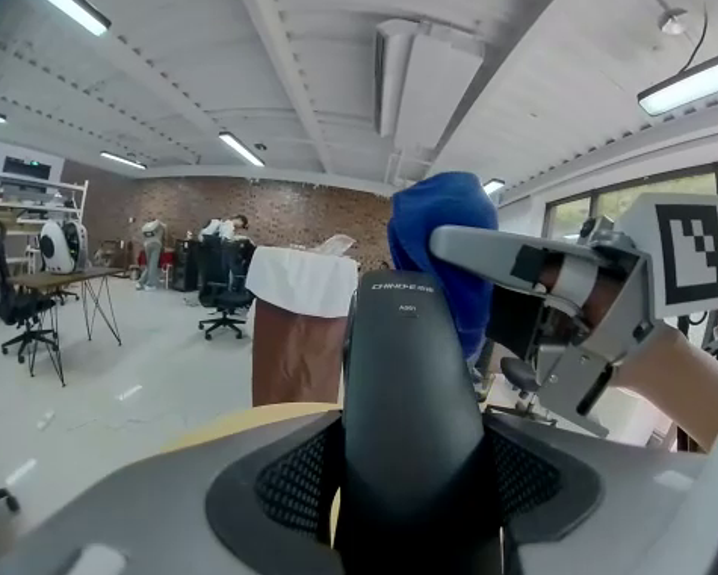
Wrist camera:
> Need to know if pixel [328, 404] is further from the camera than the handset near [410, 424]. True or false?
true
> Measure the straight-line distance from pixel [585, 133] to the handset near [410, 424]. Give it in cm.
Around 308.2cm, point to point.
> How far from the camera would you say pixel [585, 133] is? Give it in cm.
139.2cm or so.
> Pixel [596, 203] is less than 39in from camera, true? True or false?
false
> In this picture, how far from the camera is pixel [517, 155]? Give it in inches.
I'd estimate 91.4in.
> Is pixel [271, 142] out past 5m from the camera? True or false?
false
